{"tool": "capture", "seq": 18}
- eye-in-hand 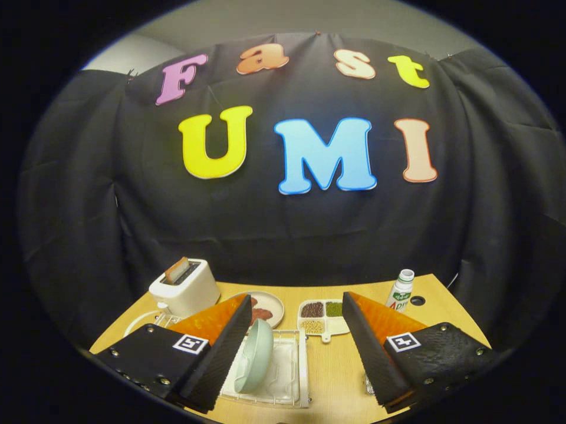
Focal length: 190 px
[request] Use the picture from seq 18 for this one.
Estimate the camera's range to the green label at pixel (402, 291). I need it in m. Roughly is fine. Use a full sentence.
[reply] The green label at pixel (402, 291) lies at roughly 0.35 m from the camera.
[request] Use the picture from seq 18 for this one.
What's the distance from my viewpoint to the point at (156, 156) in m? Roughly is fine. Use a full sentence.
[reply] Relative to the camera, the point at (156, 156) sits at a depth of 0.67 m.
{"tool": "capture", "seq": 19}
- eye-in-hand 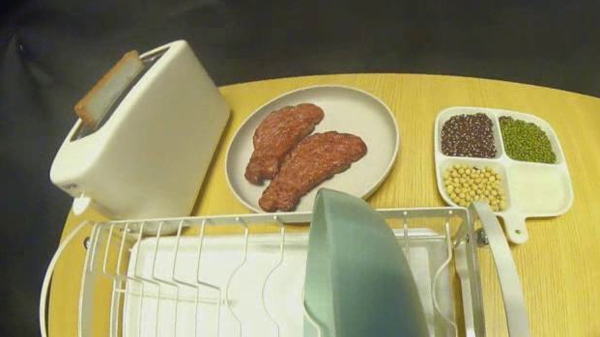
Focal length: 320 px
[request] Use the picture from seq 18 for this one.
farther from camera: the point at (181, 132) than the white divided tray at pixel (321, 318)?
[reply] yes
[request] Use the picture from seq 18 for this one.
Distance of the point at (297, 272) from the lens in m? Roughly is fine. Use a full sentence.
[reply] From the lens, the point at (297, 272) is about 0.74 m away.
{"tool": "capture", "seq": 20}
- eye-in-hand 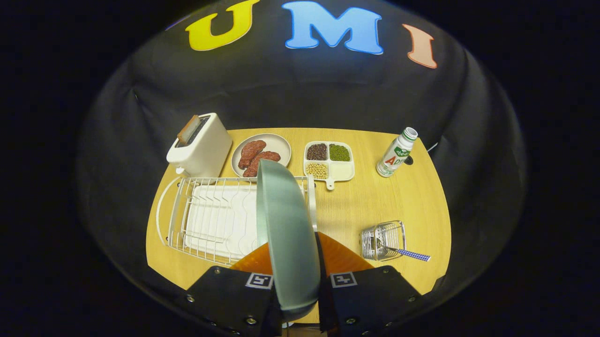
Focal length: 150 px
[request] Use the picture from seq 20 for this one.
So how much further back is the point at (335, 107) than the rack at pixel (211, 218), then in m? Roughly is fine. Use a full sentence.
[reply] Compared with the rack at pixel (211, 218), the point at (335, 107) is farther from the lens by 0.21 m.
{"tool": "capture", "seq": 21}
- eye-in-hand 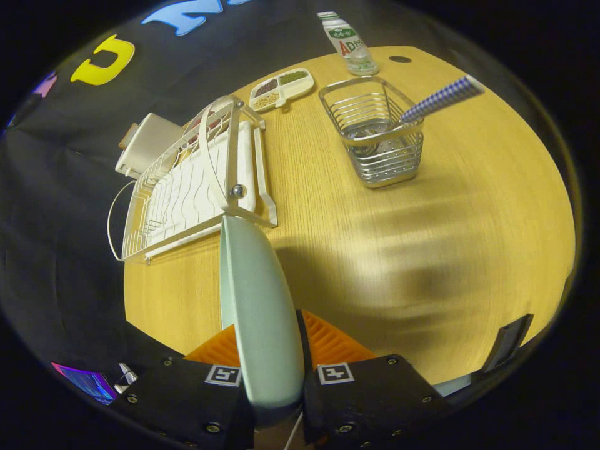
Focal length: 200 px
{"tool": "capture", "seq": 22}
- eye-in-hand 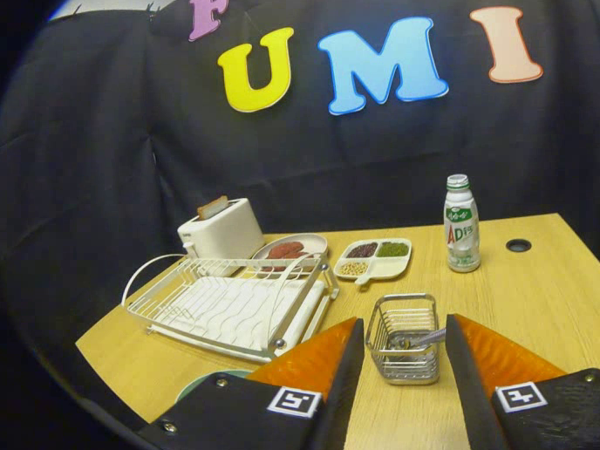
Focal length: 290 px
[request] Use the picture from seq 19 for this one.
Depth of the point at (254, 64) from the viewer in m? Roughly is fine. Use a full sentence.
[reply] Seen from the camera, the point at (254, 64) lies at a depth of 0.57 m.
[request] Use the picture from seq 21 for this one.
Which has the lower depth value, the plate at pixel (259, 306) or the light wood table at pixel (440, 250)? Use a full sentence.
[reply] Of the plate at pixel (259, 306) and the light wood table at pixel (440, 250), the shallower in depth is the plate.
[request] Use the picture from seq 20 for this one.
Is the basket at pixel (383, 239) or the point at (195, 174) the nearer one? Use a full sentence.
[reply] Depth-wise, of the basket at pixel (383, 239) and the point at (195, 174), the nearer is the basket at pixel (383, 239).
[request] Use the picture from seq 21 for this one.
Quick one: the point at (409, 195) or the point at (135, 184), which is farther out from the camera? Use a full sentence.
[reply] Ranking the point at (135, 184) and the point at (409, 195) by depth, the farther comes out as the point at (135, 184).
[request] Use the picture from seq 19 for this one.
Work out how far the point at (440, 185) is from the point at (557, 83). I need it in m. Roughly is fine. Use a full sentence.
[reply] distance from the point at (440, 185) to the point at (557, 83) is roughly 0.40 m
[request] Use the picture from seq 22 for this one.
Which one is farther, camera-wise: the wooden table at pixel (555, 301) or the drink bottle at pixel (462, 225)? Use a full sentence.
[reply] Of the two, the wooden table at pixel (555, 301) and the drink bottle at pixel (462, 225), the farther is the drink bottle.
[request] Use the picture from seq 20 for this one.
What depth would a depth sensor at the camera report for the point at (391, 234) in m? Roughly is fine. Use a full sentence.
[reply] The camera is separated from the point at (391, 234) by 0.31 m.
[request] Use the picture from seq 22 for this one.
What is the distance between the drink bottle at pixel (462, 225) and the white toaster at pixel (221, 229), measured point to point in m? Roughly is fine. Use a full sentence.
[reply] The drink bottle at pixel (462, 225) and the white toaster at pixel (221, 229) sit about 0.55 m from each other.
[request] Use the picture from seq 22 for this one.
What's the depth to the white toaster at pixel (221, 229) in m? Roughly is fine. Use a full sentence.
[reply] The z-distance from the camera to the white toaster at pixel (221, 229) is 0.70 m.
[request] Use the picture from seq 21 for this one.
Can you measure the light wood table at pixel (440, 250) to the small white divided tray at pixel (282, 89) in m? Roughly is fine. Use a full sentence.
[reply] As the crow flies, the light wood table at pixel (440, 250) to the small white divided tray at pixel (282, 89) is 0.45 m.
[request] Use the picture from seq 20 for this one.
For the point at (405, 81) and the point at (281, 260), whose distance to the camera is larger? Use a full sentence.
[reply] Of the point at (405, 81) and the point at (281, 260), the one farther from the camera is the point at (405, 81).
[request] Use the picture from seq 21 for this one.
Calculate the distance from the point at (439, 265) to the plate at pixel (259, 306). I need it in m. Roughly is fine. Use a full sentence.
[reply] A string stretched from the point at (439, 265) to the plate at pixel (259, 306) would measure 0.17 m.
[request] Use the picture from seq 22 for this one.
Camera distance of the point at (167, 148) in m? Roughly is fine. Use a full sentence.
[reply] The camera depth at the point at (167, 148) is 1.07 m.
